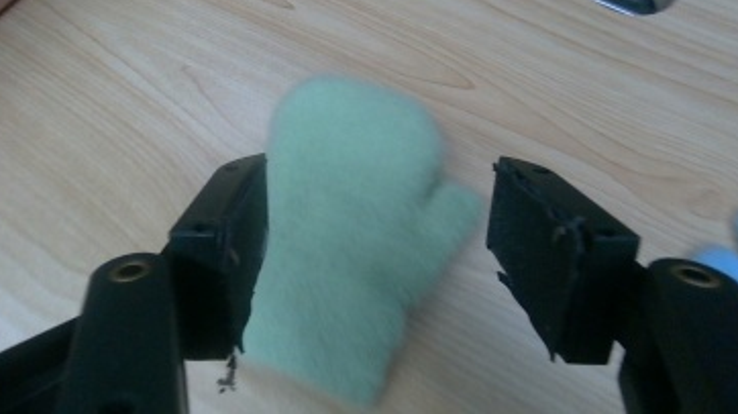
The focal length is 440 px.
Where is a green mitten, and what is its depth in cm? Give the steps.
Location: (374, 221)
Opposite edges: (288, 373), (407, 97)
Span in pixels = √((407 - 288)² + (373 - 97)²) = 301 px
True span ≈ 10.7 cm
Depth = focal length × true span / span in pixels = 440 × 10.7 / 301 = 15.6 cm
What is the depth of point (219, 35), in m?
0.22
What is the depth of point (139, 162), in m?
0.19
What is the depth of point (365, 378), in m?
0.14
